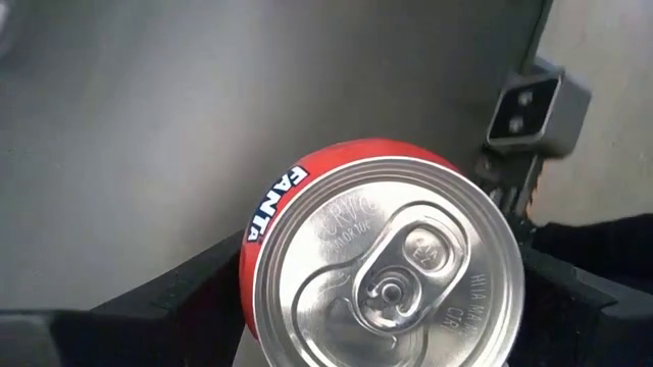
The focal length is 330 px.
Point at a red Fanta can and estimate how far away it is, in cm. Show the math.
Location: (380, 266)
Opposite edges: (242, 254), (519, 254)
Apparent size = 519 − 242 = 277 px
True size ≈ 5.8 cm
Distance from the camera = focal length × true size / apparent size = 330 × 5.8 / 277 = 6.9 cm
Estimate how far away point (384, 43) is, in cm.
21.6
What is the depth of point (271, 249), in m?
0.069
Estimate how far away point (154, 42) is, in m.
0.185
